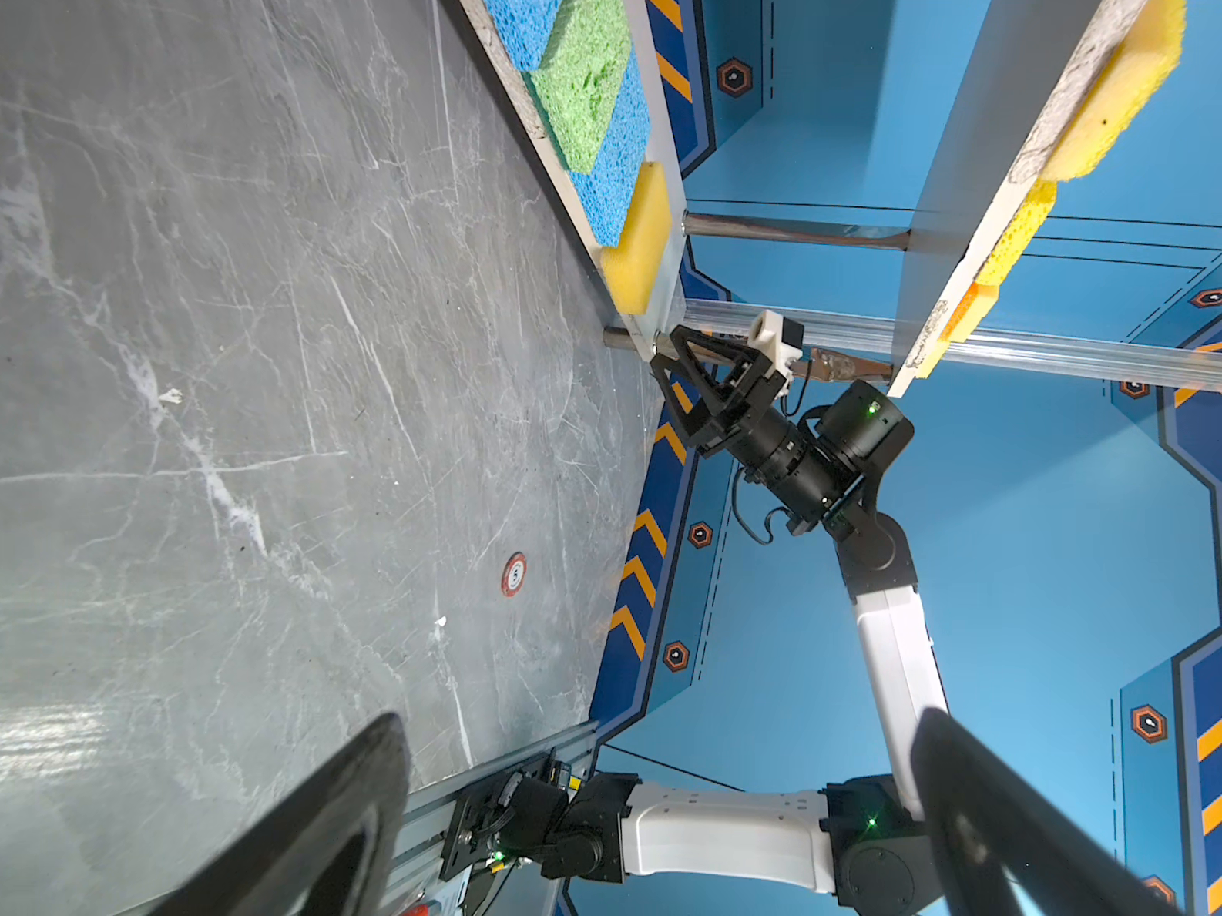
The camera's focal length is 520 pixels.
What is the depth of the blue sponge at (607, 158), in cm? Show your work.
Actual size ≈ 12.4 cm
Edges: (589, 222), (636, 61)
Apparent size = √((636 − 589)² + (222 − 61)²) = 168 px
Distance = focal length × actual size / apparent size = 520 × 12.4 / 168 = 38.4 cm
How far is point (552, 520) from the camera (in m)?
0.570
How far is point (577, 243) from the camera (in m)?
0.530
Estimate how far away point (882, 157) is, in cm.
66.9
